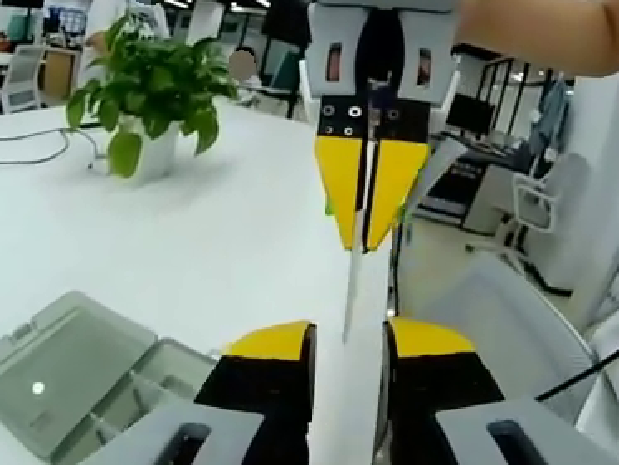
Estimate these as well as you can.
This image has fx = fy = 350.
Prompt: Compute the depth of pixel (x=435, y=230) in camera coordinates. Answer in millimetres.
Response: The distance between the lens and pixel (x=435, y=230) is 2713 millimetres.

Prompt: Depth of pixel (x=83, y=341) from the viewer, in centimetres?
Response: The depth of pixel (x=83, y=341) is 25.4 centimetres.

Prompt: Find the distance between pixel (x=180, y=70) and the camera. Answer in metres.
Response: The camera is separated from pixel (x=180, y=70) by 0.546 metres.

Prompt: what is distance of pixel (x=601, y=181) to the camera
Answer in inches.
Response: Pixel (x=601, y=181) is at a depth of 63.5 inches.

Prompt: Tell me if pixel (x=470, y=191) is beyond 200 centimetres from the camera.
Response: yes

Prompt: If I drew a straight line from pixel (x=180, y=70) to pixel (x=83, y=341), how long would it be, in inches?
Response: The actual distance between pixel (x=180, y=70) and pixel (x=83, y=341) is close to 19.0 inches.

